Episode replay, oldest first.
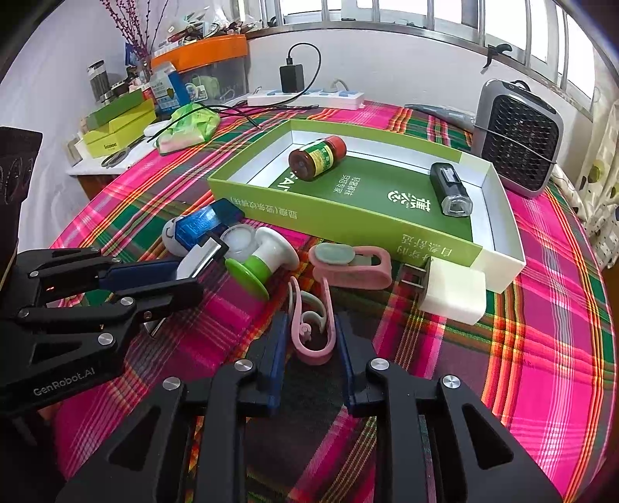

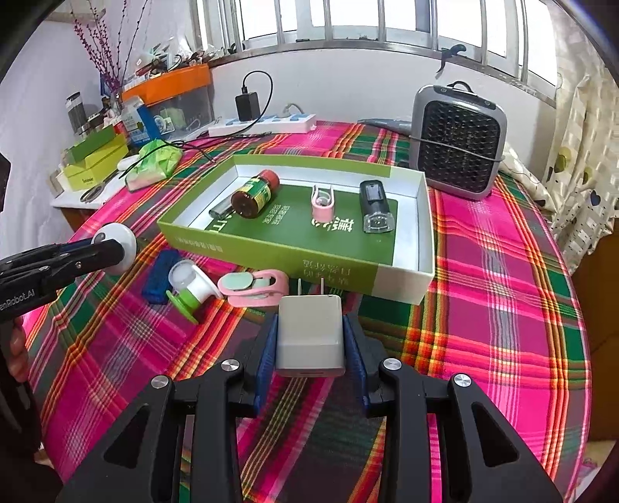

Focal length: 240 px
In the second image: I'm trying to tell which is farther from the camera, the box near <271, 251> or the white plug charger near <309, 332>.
the box
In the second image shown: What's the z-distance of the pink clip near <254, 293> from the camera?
6.1 inches
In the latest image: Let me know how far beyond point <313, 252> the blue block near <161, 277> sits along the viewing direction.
0.9 inches
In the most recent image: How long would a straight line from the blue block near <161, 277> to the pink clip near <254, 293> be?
3.7 inches
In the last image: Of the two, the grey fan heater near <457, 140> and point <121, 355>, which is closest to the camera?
point <121, 355>
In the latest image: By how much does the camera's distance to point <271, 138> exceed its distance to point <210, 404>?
14.3 inches
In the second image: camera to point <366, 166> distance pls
9.5 inches
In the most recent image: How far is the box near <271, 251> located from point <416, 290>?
4.1 inches
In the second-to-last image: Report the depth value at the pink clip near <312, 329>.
4.8 inches
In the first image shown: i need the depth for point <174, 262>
5.4 inches
